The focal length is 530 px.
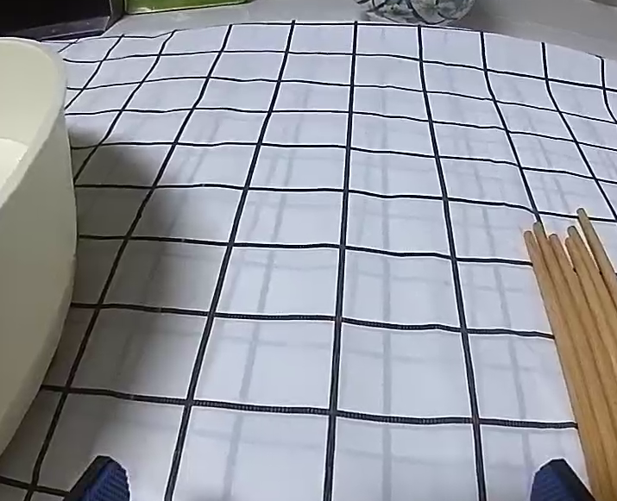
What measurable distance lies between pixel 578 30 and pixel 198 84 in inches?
15.65

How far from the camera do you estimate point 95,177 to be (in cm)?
25.8

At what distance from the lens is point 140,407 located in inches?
6.38

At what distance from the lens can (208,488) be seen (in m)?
0.141

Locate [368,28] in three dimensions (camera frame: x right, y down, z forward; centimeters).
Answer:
(4.2, -16.5, 36.6)

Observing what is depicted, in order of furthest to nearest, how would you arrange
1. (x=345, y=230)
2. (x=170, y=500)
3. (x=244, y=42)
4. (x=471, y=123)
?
(x=244, y=42) → (x=471, y=123) → (x=345, y=230) → (x=170, y=500)

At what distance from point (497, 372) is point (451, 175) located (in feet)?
0.383

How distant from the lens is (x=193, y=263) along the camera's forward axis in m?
0.211

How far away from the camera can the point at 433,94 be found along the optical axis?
323mm

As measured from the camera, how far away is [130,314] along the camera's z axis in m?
0.192

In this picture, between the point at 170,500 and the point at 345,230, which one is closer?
the point at 170,500

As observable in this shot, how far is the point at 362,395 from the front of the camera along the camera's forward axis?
0.166 meters

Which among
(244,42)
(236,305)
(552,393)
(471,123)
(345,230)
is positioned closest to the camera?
(552,393)

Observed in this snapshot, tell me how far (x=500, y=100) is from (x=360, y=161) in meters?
0.128

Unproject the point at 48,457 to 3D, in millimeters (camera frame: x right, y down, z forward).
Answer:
(-85, 64, 146)

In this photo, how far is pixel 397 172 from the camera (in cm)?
25.9

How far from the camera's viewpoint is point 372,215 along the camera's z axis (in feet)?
0.767

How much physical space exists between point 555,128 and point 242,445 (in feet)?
0.876

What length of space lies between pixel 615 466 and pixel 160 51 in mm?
375

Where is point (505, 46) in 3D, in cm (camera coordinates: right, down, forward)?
(14.1, -15.4, 35.0)

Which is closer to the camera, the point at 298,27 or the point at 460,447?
the point at 460,447

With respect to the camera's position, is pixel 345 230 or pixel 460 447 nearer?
pixel 460 447

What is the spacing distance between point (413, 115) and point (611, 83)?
0.563 ft
